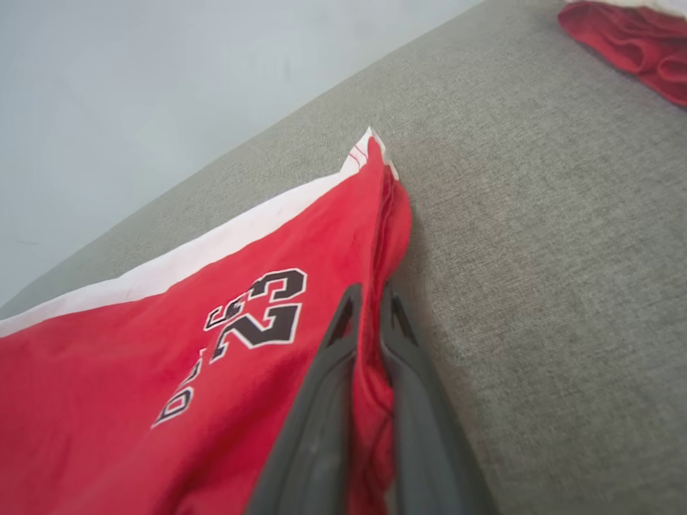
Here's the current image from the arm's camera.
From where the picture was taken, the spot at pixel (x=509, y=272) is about 110 mm away.
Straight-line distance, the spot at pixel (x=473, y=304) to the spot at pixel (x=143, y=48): 522 mm.
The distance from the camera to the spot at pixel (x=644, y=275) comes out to 89 mm.
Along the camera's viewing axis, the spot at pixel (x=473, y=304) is 110 mm out.
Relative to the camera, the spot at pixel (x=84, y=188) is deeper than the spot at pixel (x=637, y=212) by 479 mm.
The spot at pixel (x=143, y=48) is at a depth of 461 mm.
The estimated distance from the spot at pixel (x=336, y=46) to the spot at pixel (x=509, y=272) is 443 mm.
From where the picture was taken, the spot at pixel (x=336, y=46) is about 458 mm away.
